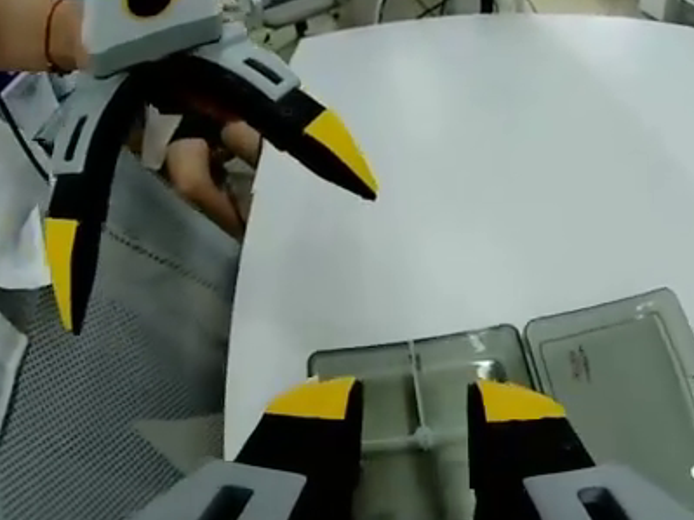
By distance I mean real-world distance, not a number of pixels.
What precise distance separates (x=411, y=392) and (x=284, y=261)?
0.492ft

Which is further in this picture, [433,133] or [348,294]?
[433,133]

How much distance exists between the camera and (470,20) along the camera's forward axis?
21.59 inches

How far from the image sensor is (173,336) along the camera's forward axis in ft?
0.851

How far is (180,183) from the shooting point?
2.982 ft

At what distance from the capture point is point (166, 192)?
0.275m

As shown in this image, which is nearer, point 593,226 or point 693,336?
point 693,336

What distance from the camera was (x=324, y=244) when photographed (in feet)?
1.008

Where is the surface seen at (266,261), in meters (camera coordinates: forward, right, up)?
(0.310, -0.069, -0.002)

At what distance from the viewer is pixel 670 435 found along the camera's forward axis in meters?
0.132

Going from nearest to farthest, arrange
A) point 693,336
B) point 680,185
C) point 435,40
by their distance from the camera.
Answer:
point 693,336 → point 680,185 → point 435,40

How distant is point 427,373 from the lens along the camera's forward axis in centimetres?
22.3

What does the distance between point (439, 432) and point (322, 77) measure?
482mm

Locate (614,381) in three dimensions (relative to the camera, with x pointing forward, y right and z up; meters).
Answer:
(0.163, 0.149, -0.077)

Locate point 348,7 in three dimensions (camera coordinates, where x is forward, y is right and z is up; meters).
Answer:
(2.330, -0.067, 1.900)

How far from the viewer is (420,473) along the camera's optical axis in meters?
0.189

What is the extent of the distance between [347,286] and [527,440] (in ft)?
0.696

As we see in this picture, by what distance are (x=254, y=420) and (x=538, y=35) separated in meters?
0.666

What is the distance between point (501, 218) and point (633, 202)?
0.132 metres

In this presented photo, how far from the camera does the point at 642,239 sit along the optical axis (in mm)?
231

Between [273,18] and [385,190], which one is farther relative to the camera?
[273,18]

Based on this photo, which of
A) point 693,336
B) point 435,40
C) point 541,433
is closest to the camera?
point 541,433

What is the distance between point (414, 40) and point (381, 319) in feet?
1.593
